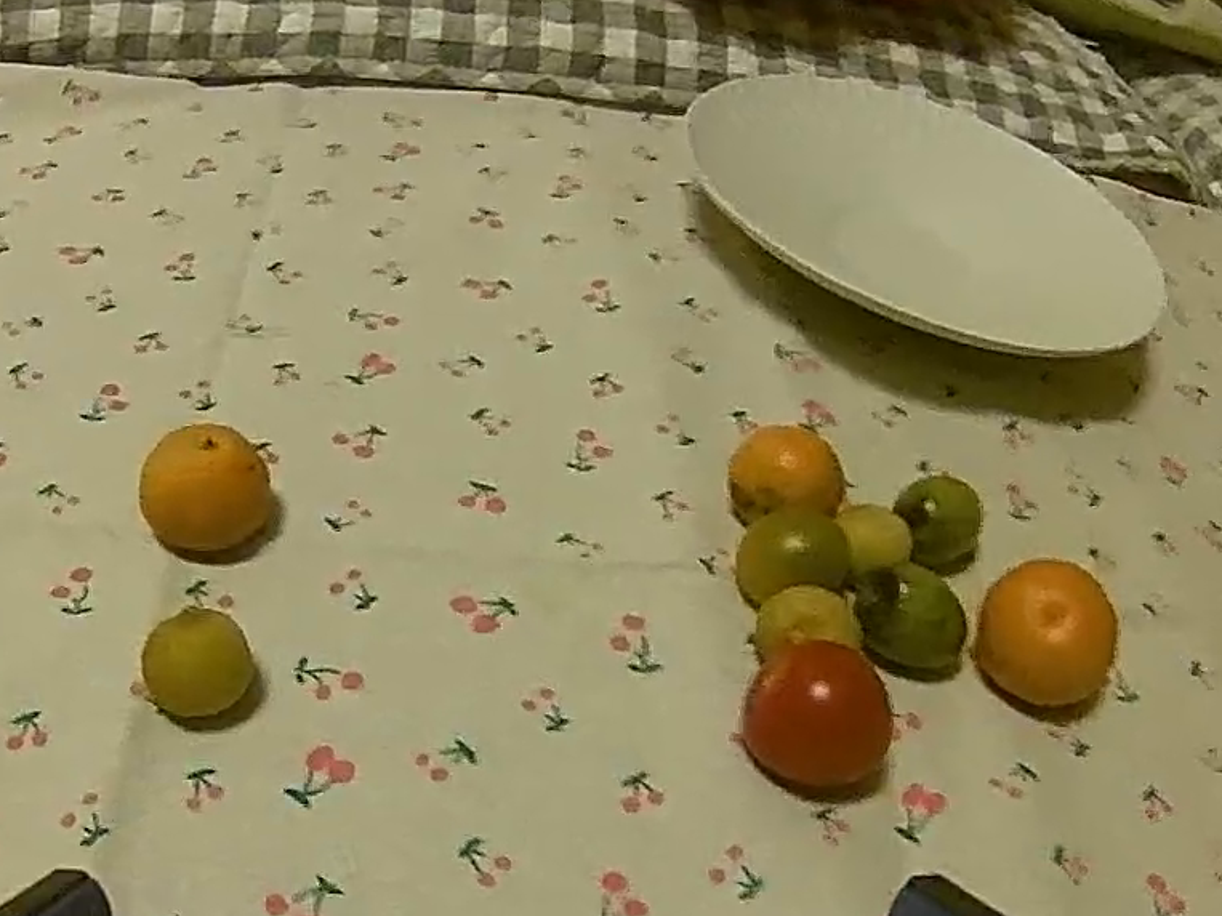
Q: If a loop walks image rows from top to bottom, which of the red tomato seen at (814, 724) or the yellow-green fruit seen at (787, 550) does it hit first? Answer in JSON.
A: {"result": "the yellow-green fruit"}
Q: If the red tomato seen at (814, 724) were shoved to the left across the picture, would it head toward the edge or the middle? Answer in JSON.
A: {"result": "the middle"}
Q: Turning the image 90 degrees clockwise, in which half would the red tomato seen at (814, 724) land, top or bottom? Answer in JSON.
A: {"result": "bottom"}
